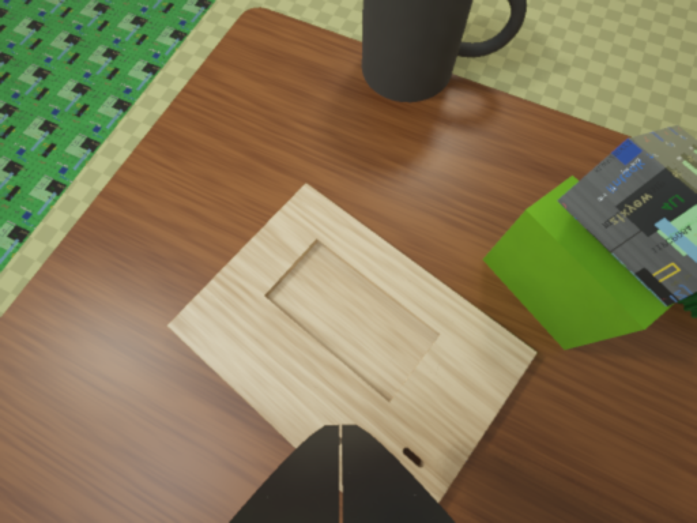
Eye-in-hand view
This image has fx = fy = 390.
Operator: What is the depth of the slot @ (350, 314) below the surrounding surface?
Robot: 0.6 cm
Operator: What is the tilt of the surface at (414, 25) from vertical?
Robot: 0°
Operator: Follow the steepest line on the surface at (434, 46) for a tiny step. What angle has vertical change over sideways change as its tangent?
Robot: 90°
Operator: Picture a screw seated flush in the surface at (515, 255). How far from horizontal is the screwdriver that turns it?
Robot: 0°
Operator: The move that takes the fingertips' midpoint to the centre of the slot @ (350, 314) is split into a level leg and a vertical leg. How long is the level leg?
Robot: 6.2 cm
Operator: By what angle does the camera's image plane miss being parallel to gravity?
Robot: 70°
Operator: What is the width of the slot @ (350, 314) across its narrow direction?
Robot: 4.8 cm
